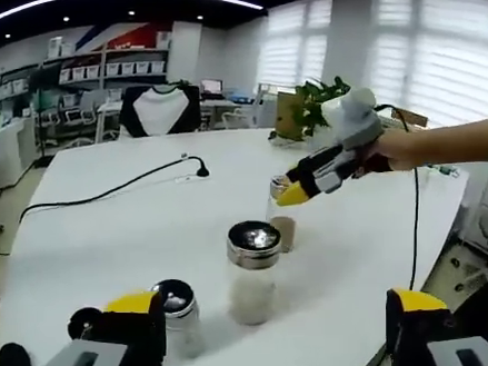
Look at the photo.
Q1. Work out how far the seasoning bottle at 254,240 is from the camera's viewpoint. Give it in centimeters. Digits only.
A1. 21.7

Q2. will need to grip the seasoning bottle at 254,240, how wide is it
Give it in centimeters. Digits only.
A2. 4.4

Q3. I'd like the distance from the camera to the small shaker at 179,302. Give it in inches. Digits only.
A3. 6.7

